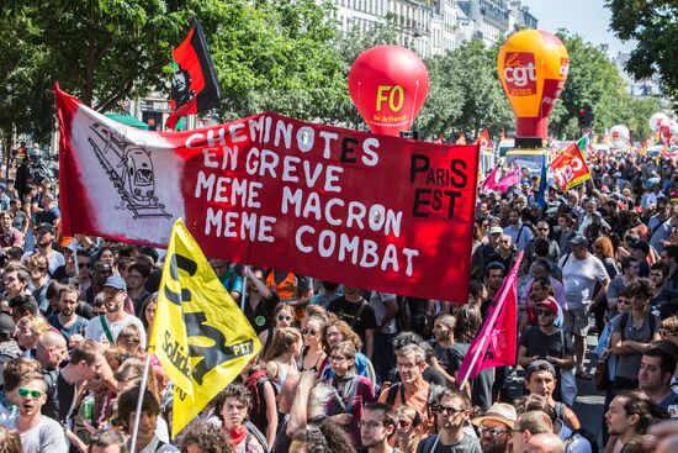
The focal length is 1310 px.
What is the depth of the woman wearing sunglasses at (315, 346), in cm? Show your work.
Opposite edges: (313, 315), (312, 370)
Real size ~ 37.6 cm
Size in pixels = sqrt((313 - 312)**2 + (370 - 315)**2) = 55 px
Depth = focal length * real size / size in pixels = 1310 * 37.6 / 55 = 895.6 cm
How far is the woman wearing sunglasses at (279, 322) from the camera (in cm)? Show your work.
Opposite edges: (291, 304), (262, 354)
Real size ~ 41.2 cm
Size in pixels = sqrt((291 - 262)**2 + (354 - 304)**2) = 58 px
Depth = focal length * real size / size in pixels = 1310 * 41.2 / 58 = 930.6 cm
